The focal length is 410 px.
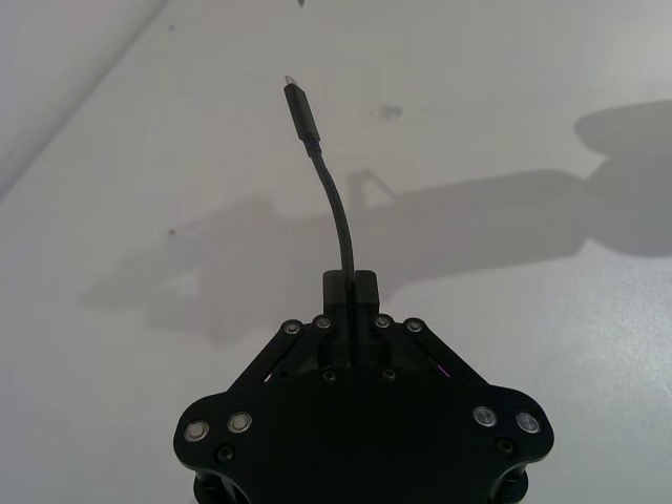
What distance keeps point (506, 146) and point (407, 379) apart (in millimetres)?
222

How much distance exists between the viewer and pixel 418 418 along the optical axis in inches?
4.12

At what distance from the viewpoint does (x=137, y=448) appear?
9.53 inches

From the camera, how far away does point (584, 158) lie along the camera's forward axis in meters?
0.264

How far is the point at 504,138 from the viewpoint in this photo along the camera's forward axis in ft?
0.939

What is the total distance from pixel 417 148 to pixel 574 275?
0.444ft

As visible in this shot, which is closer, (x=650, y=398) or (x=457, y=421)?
(x=457, y=421)

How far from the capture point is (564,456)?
0.647ft

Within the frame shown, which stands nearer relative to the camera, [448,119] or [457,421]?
[457,421]

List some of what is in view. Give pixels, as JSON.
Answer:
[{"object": "cord", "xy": [338, 211]}]

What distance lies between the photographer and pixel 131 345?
0.278m

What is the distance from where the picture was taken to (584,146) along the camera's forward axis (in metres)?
0.268

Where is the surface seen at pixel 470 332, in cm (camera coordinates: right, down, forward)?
(7.7, 4.5, 23.4)

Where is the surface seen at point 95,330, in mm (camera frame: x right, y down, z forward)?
(-168, 53, 287)

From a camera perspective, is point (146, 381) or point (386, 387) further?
point (146, 381)

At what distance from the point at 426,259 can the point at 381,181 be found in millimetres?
71

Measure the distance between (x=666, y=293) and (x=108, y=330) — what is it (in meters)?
0.343

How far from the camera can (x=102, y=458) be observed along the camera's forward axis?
9.52 inches
